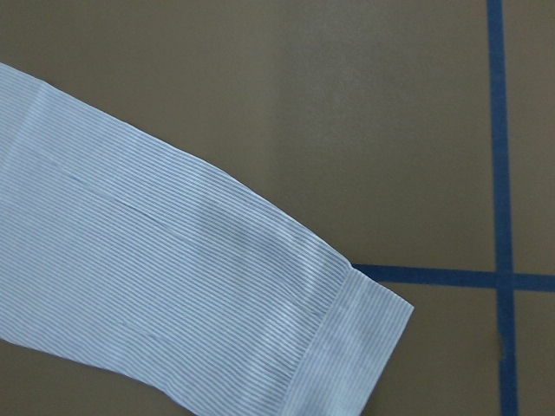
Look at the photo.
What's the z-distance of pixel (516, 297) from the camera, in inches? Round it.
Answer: 9 in
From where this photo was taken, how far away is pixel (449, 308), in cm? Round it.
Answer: 24 cm
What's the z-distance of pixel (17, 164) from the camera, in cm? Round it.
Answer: 29 cm
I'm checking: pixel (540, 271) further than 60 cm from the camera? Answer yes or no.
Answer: no
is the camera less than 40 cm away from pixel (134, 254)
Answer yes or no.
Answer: yes
